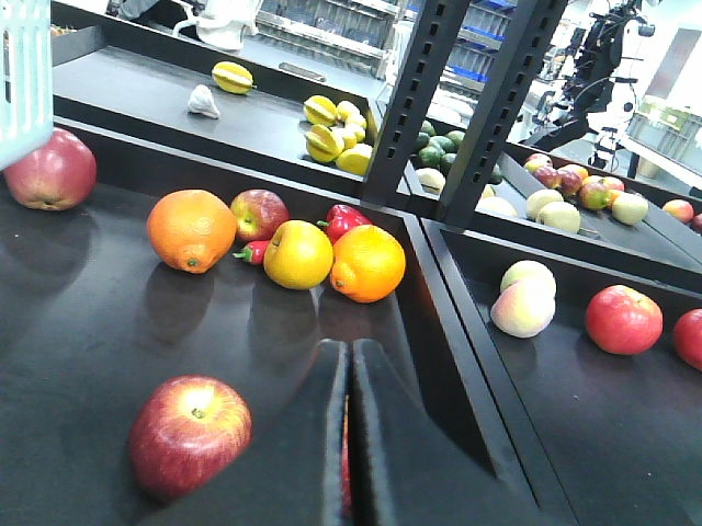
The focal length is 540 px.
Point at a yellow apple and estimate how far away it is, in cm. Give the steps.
Location: (297, 252)
Edge pixels: (284, 287), (315, 225)
Size in the image = √((315 - 284)² + (287 - 225)²) = 69 px
Physical size ≈ 8.4 cm
Distance = focal length · physical size / size in the image = 540 · 8.4 / 69 = 65.7 cm
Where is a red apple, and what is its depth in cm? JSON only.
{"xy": [189, 435], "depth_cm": 33.9}
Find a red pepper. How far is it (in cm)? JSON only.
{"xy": [342, 219], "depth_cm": 74.3}
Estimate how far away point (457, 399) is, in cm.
48.4
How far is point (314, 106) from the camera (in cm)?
133.4
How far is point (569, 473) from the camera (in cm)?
52.7
